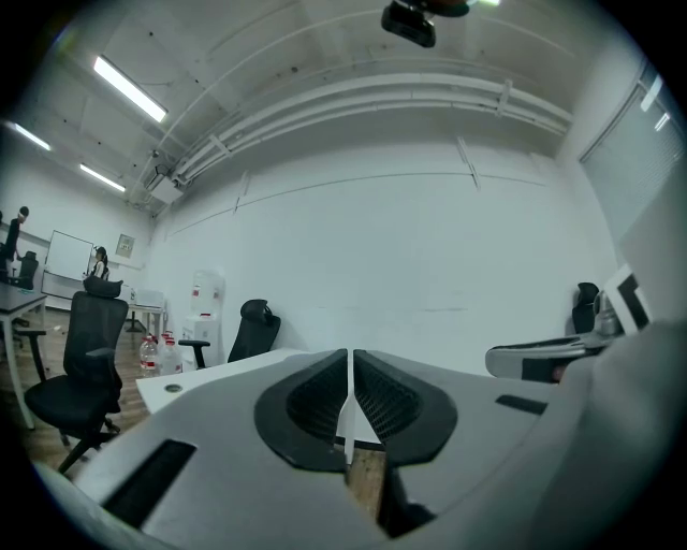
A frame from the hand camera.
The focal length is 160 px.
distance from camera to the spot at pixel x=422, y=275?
~39.8 inches
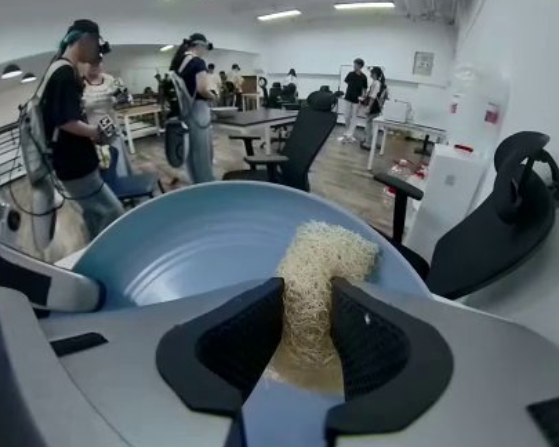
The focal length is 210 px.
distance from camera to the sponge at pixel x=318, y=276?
~4.5 inches
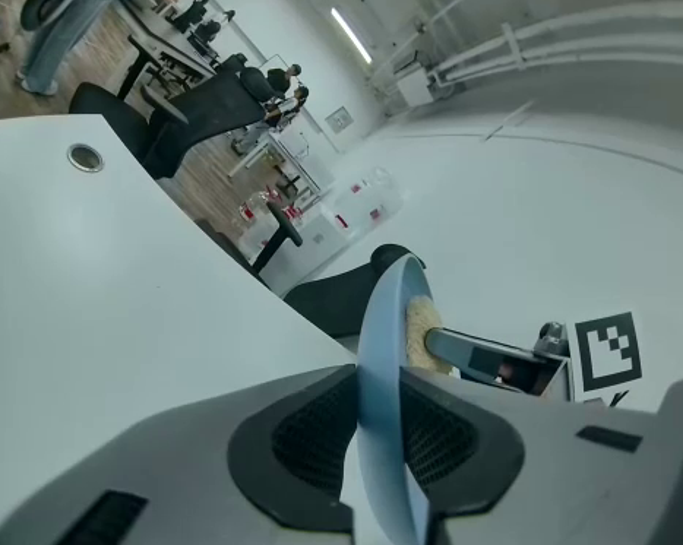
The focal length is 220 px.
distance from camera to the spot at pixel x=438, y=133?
~76.2 inches
